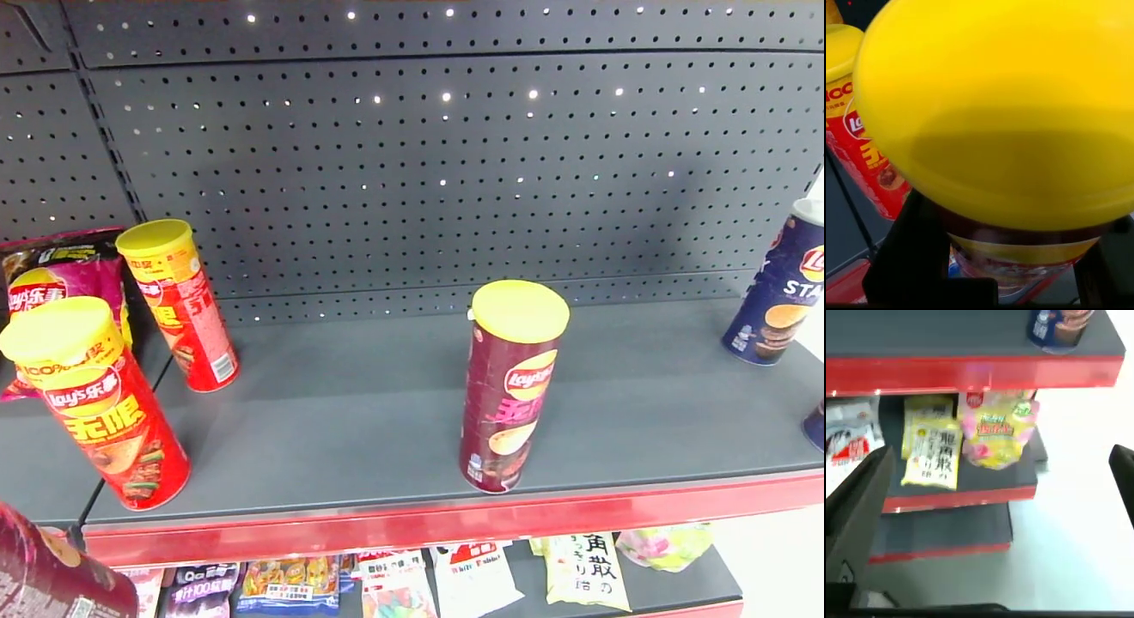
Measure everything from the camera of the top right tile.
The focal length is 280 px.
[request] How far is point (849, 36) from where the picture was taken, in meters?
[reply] ~0.199 m.
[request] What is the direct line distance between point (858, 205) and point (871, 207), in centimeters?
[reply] ~1.7 cm.
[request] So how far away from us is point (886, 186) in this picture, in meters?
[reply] ~0.268 m.
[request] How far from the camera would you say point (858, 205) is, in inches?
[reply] ~13.6 in.
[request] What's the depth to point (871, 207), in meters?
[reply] ~0.342 m.
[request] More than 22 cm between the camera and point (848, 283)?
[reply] Yep.
